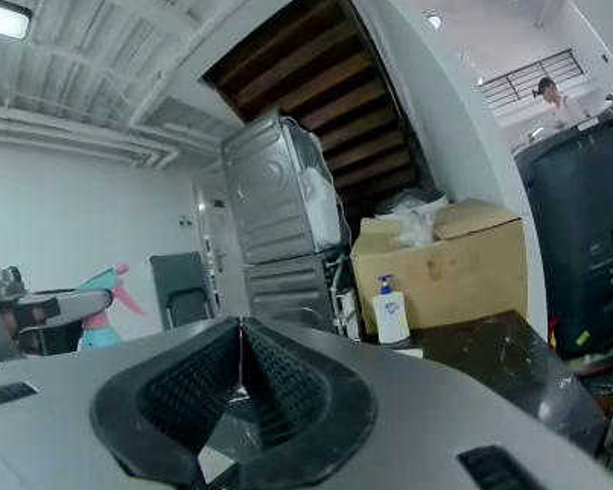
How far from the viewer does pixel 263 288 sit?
4.281ft

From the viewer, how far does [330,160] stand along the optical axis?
91.51 inches

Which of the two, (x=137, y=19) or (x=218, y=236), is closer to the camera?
(x=137, y=19)

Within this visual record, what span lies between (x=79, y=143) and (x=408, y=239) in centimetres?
261.6

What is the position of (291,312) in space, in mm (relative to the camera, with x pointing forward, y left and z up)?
(1246, 74, -364)

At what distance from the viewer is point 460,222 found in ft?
2.456

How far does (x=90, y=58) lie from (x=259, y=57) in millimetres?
1275

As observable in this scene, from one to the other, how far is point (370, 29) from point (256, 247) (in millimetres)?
1805

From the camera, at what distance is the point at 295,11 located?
1.147 m

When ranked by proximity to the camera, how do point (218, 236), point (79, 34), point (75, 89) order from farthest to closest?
point (218, 236) → point (75, 89) → point (79, 34)

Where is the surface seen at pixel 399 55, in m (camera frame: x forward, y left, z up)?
(1.272, -0.724, 1.259)

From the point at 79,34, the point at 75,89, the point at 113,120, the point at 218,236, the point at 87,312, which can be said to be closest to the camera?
the point at 87,312

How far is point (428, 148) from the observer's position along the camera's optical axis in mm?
2016

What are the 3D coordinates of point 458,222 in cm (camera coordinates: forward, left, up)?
(75.5, -52.4, 5.8)

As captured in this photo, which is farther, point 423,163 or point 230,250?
point 230,250

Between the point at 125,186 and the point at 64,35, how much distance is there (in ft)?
5.095

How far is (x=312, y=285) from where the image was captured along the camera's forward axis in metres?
1.180

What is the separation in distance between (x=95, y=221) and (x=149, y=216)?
23.76 inches

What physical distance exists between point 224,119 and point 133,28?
1.166m

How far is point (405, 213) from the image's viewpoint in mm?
852

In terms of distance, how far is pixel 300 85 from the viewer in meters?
1.680

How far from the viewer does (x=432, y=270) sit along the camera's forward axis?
689 mm

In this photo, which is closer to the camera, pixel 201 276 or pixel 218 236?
pixel 201 276
